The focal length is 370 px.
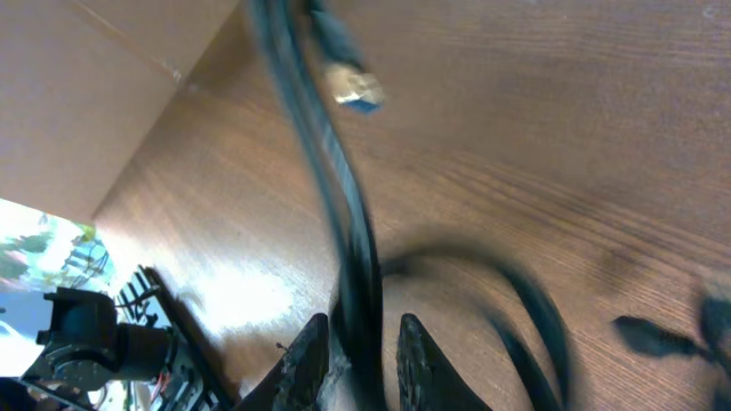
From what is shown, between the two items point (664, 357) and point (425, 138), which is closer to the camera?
point (664, 357)

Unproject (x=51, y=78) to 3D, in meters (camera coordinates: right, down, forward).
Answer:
(-0.617, -0.250, 0.730)

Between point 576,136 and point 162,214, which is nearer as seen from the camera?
point 576,136

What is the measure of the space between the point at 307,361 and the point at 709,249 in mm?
305

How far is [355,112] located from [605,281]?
34.8 centimetres

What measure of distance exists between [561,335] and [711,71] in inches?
9.49

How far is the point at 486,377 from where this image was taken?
11.45 inches

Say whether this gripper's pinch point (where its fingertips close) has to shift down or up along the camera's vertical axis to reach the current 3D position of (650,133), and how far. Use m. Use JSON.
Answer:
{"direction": "up", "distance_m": 0.092}

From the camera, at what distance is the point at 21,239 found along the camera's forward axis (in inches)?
86.33

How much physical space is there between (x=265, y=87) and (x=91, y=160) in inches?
18.78

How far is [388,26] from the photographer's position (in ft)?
1.77

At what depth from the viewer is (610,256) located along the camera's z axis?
27.8 centimetres

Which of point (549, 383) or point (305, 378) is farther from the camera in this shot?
point (549, 383)

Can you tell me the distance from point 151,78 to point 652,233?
95.3cm

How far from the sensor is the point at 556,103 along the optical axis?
0.35 meters

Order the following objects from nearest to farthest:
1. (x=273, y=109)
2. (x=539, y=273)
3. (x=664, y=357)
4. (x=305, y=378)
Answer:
(x=305, y=378) < (x=664, y=357) < (x=539, y=273) < (x=273, y=109)

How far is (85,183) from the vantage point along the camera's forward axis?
32.69 inches

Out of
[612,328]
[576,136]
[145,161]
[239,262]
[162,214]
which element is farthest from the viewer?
[145,161]

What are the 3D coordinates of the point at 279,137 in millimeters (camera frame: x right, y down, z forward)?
(-129, -102, 573)

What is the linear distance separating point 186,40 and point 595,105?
870mm

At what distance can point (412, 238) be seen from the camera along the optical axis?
37.7cm

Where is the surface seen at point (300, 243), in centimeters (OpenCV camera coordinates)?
(-7.6, 4.9, 45.8)

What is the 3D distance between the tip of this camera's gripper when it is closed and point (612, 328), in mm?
248

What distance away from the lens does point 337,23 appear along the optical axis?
0.62 meters

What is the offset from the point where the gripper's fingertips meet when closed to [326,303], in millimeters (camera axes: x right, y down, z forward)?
(-39, 73, 307)

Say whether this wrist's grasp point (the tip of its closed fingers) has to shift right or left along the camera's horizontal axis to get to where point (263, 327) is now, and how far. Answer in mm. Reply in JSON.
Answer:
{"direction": "left", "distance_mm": 117}

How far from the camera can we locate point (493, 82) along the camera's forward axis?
0.40 meters
